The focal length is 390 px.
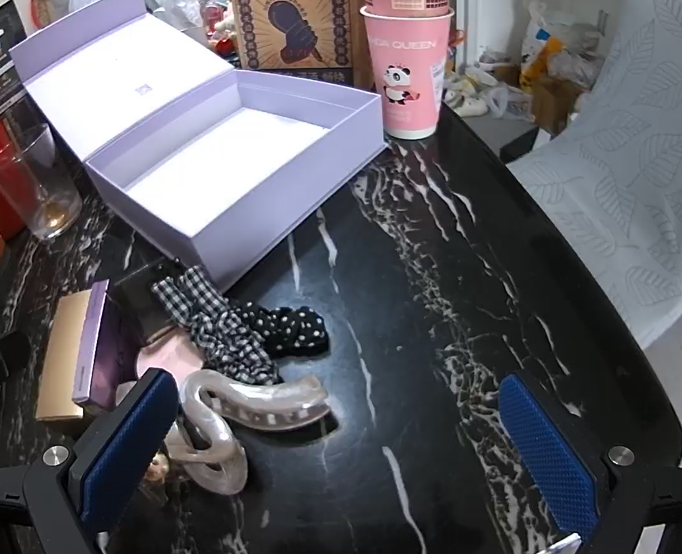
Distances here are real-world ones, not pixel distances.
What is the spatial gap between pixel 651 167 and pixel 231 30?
78.8 cm

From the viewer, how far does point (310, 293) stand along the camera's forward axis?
27.1 cm

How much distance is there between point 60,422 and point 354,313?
20.8cm

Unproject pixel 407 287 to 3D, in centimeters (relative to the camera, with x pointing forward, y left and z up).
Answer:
(26.4, -4.6, -0.7)

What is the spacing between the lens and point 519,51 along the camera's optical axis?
1807 mm

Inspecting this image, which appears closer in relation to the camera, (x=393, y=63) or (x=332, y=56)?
(x=393, y=63)

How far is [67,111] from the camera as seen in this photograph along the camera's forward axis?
0.35 metres

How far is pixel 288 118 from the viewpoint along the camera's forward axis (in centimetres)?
42.7

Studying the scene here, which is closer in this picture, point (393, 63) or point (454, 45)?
point (393, 63)

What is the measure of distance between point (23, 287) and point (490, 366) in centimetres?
43.0

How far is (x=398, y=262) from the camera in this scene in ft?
0.91

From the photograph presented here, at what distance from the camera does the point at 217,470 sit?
0.604 ft

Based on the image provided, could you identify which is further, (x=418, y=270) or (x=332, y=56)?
(x=332, y=56)

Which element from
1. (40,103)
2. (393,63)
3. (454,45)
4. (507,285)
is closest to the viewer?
(507,285)

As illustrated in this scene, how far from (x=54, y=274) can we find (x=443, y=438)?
37.2cm

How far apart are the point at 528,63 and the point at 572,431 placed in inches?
86.14

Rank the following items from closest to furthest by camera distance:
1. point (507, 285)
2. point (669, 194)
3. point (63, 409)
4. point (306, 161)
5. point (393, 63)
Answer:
point (63, 409)
point (507, 285)
point (306, 161)
point (393, 63)
point (669, 194)

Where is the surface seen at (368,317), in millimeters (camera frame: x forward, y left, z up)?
(253, -18, -27)

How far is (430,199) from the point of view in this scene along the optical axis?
0.32m

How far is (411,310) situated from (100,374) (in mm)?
200

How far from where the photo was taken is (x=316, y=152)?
29.3 cm

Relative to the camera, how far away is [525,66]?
1704 mm

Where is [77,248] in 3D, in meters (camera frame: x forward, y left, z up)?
(0.334, 0.271, 0.026)
